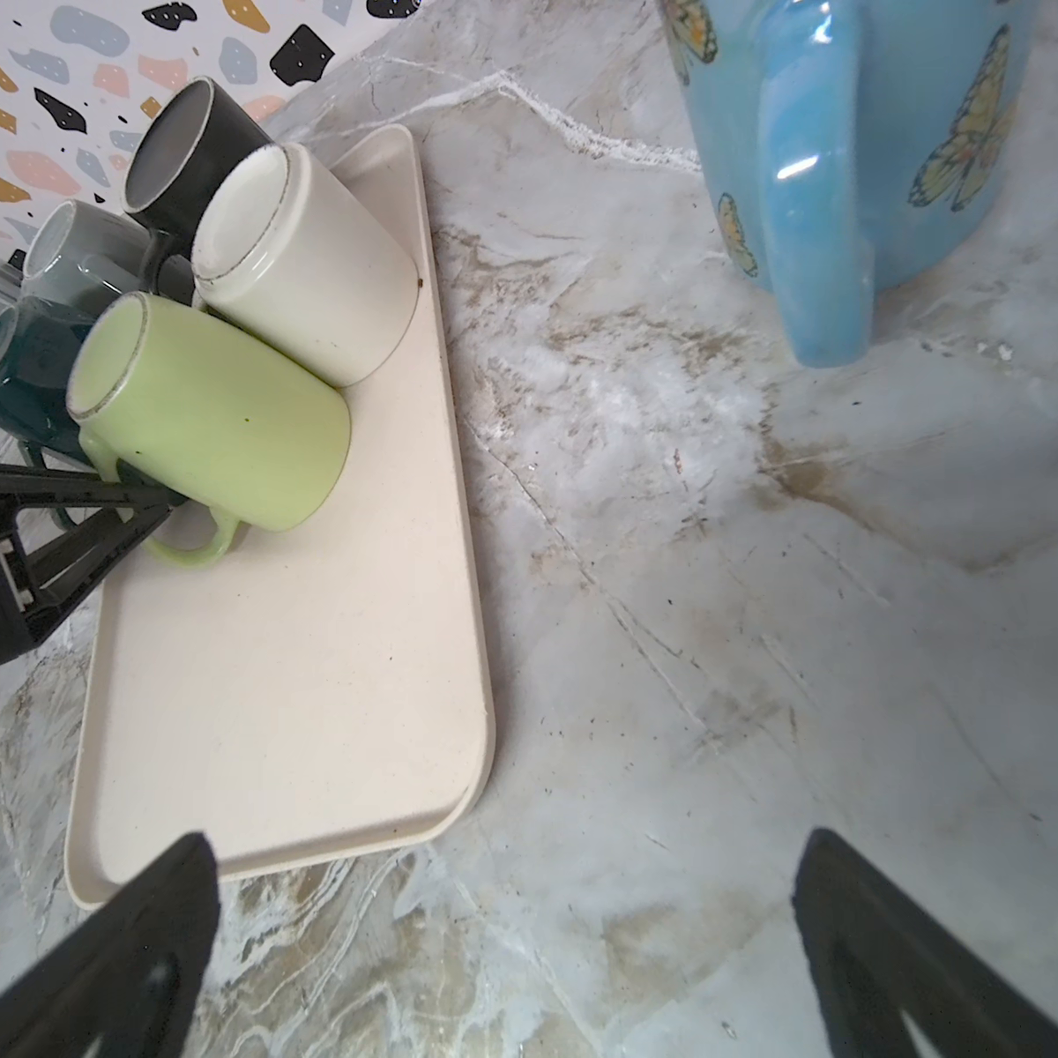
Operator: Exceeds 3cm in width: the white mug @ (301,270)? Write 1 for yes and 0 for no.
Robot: 1
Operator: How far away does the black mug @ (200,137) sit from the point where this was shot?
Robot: 29.2cm
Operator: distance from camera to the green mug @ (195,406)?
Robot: 25.9cm
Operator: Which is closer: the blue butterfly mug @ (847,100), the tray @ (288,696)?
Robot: The blue butterfly mug
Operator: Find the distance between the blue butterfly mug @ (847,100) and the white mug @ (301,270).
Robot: 22.1cm
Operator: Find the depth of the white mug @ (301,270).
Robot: 26.7cm
